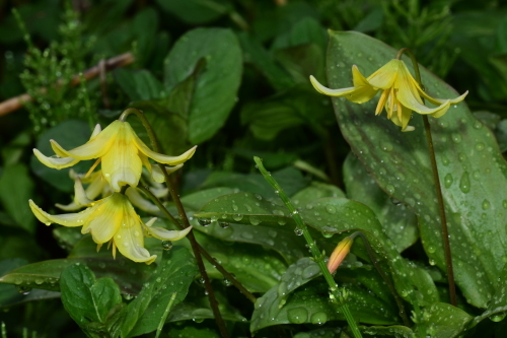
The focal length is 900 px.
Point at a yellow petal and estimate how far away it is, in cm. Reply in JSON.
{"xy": [347, 92], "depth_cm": 34.2}
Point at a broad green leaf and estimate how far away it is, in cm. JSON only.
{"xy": [328, 225], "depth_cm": 35.6}
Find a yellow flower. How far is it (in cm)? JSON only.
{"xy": [115, 154], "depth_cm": 32.1}
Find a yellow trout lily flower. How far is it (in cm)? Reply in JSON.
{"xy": [113, 225], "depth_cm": 32.6}
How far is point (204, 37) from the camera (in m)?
0.503
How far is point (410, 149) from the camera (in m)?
0.395
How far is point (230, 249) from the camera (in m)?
0.394
